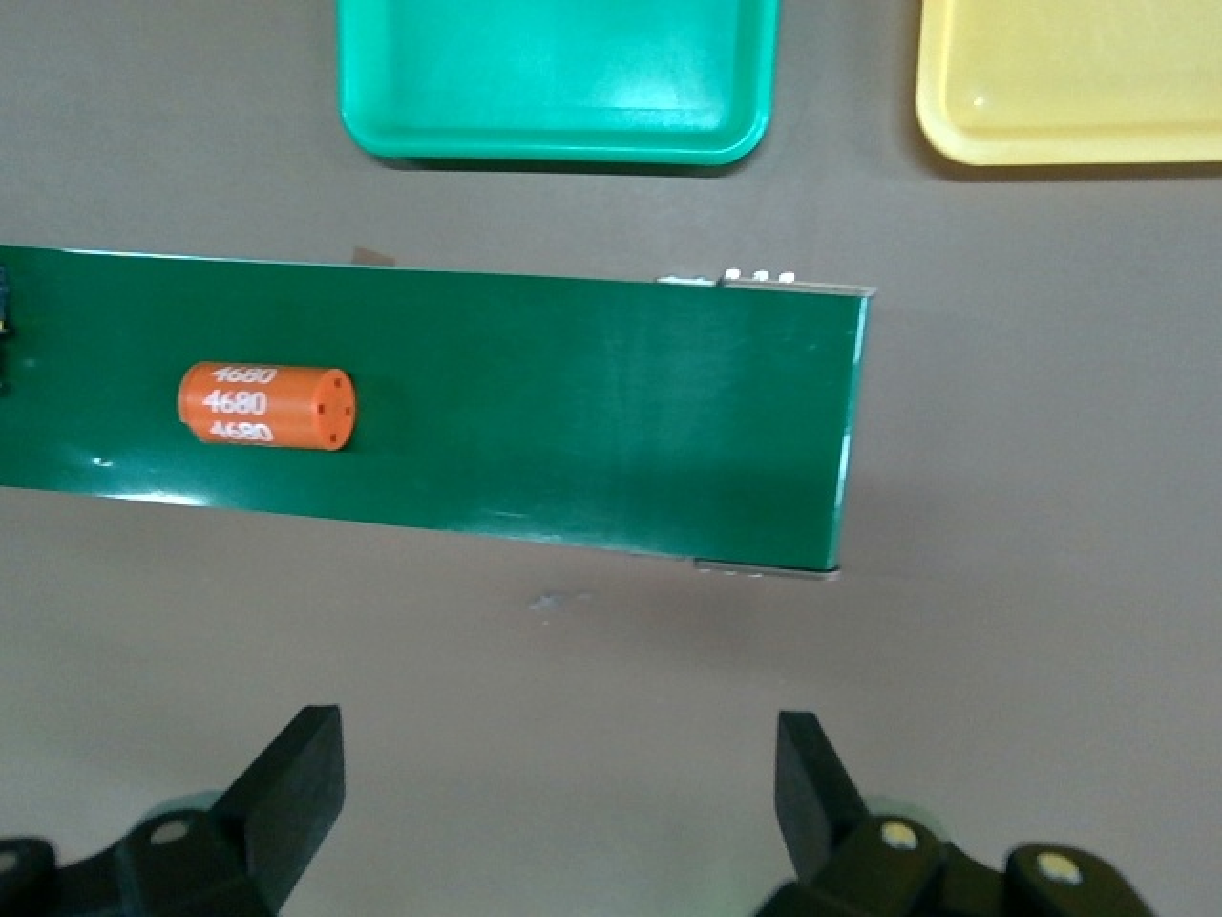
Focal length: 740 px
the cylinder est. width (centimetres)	4
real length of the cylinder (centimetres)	9
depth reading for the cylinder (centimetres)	40
